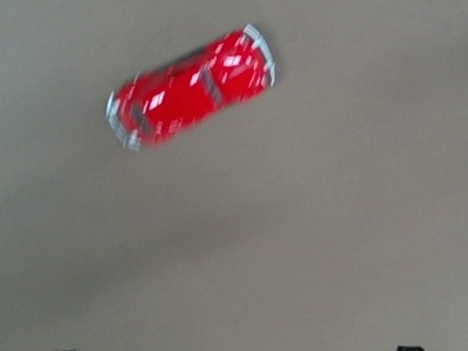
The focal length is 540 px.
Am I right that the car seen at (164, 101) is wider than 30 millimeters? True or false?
True
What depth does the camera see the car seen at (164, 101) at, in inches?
Approx. 14.0 inches
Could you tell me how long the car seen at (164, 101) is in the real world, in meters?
Approx. 0.123 meters
